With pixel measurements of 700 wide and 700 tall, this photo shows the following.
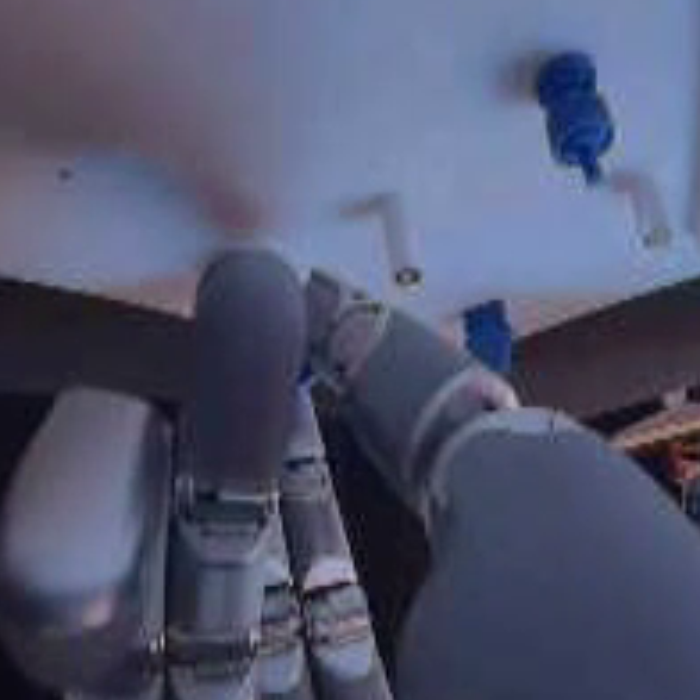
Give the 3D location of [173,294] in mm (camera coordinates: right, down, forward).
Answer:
(-54, -15, 145)

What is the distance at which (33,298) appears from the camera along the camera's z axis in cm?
14.7

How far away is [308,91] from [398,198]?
0.043 metres

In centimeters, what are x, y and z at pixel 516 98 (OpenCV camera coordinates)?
(3.5, -4.7, 10.2)

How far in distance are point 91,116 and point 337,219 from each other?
0.223ft

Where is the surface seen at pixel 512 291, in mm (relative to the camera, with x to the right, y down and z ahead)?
(67, -22, 195)

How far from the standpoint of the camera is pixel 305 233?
13.7 centimetres

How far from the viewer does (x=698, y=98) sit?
98 millimetres

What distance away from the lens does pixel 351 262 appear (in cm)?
15.5

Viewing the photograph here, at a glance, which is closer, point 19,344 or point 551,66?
point 551,66

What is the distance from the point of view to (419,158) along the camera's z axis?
118mm

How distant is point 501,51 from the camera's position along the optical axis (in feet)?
0.296

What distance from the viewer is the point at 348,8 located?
0.079 meters

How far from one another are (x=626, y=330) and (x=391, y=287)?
0.182m

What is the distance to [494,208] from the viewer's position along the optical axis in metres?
0.141

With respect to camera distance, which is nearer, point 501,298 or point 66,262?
point 66,262

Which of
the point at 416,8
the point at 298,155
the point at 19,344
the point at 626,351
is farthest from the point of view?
the point at 626,351

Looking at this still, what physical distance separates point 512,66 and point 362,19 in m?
0.033

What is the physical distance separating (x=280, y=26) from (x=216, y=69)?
1.3cm

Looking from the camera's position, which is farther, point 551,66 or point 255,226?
point 255,226

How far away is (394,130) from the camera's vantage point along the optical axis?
108 millimetres

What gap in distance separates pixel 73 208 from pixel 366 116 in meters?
0.067

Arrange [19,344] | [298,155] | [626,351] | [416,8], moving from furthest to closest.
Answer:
[626,351], [19,344], [298,155], [416,8]
